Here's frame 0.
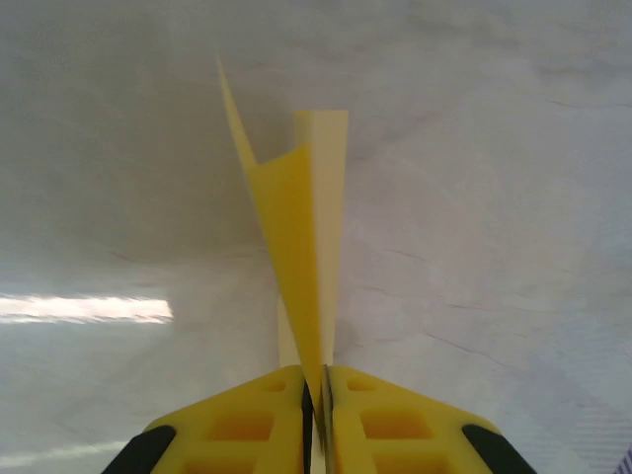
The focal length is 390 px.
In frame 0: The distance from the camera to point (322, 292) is 14.5 centimeters.
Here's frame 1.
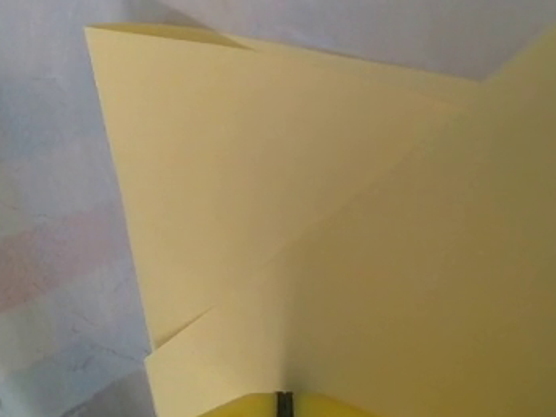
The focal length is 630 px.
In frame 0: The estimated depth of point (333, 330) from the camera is 15.6 centimeters.
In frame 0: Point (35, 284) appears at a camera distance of 10.1 centimeters.
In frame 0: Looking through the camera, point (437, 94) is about 13.6 centimeters away.
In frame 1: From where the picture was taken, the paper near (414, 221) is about 6.5 centimeters away.
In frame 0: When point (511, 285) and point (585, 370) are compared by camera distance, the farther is point (585, 370).
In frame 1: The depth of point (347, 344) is 8.0 centimeters.
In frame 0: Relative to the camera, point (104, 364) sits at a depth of 11.8 centimeters.
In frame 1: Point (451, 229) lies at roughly 6.2 centimeters from the camera.
